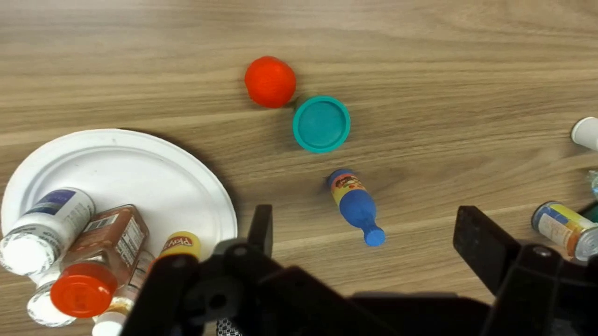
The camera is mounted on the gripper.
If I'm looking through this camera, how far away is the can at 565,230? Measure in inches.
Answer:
It's roughly 15.3 in from the lens.
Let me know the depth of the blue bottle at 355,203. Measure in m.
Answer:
The blue bottle at 355,203 sits about 0.313 m away.
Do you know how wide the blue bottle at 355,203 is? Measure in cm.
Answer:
Around 3.2 cm, I'd say.
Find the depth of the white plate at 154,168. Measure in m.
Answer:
0.341 m.
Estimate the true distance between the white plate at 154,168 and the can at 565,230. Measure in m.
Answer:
Roughly 0.452 m in a straight line.
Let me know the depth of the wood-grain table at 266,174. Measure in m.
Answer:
Approximately 0.366 m.
